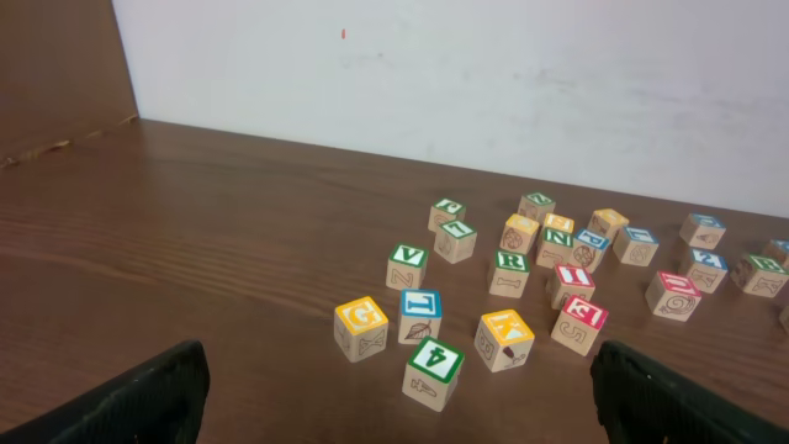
Q1. Should the jaws be shifted right to match up with the blue-faced cube seen at <421, 301>? Return a boolean.
A1. true

Q2. Lateral shift needed to align the end effector with the animal-picture cube seen at <360, 318>? I need it in centimetres.
A2. 2.6 centimetres to the left or so.

Q3. Let me know the depth of the blue-faced cube seen at <421, 301>. I need it in centimetres.
A3. About 30.8 centimetres.

Q4. What's the forward offset of the animal-picture cube seen at <360, 318> from the fingertips along the tool axis? I need it in centimetres.
A4. 15.7 centimetres more.

